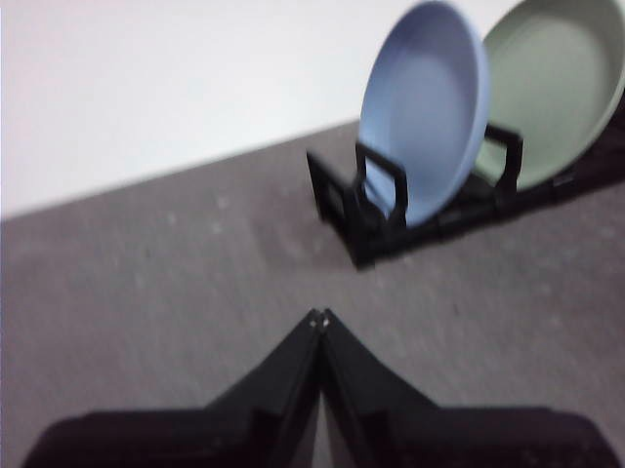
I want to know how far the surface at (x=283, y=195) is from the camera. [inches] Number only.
21.4
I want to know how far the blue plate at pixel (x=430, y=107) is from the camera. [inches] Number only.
15.7
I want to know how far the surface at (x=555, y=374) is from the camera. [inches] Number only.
9.9
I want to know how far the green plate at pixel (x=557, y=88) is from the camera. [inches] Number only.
16.0
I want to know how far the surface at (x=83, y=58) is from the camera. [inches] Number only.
24.1
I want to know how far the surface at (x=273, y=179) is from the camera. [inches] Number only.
23.4
